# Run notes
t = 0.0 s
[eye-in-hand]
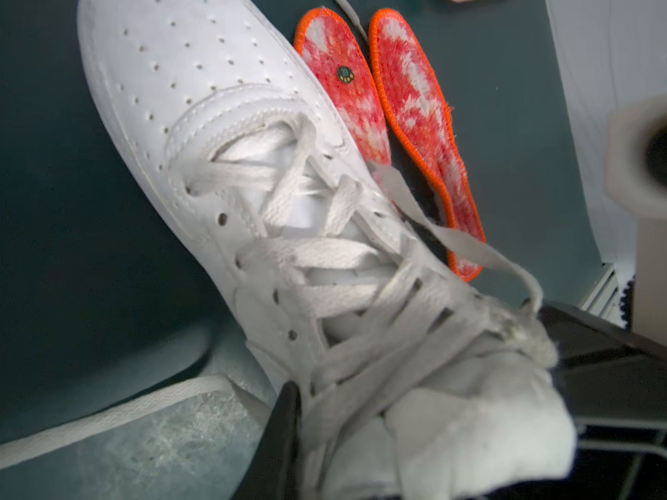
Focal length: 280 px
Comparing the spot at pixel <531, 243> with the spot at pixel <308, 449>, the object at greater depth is the spot at pixel <531, 243>.
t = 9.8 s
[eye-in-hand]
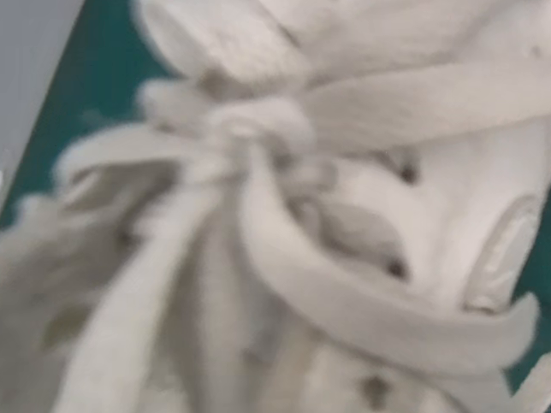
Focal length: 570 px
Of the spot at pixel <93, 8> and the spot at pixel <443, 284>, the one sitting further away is the spot at pixel <93, 8>.
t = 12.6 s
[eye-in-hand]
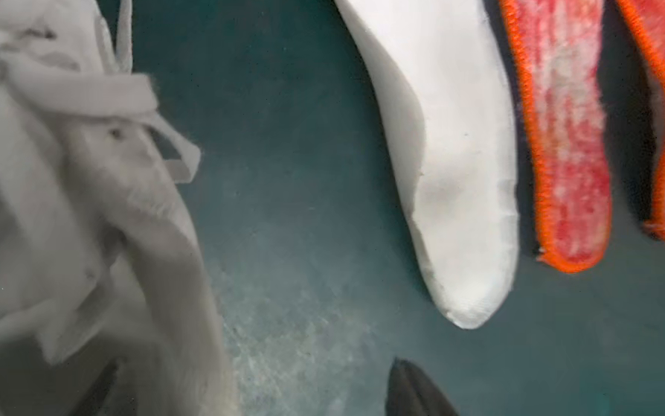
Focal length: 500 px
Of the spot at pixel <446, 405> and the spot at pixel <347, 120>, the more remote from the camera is the spot at pixel <347, 120>.
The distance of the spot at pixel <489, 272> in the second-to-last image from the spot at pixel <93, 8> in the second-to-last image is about 16.8 centimeters.
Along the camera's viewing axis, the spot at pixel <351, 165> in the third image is 23.8 centimeters out.
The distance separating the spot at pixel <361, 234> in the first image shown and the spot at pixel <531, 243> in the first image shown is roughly 34.4 centimeters.
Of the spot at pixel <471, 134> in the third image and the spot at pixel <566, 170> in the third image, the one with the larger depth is the spot at pixel <566, 170> in the third image.
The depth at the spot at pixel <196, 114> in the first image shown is 10.2 centimeters.
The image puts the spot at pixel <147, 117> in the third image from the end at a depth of 10.6 centimeters.
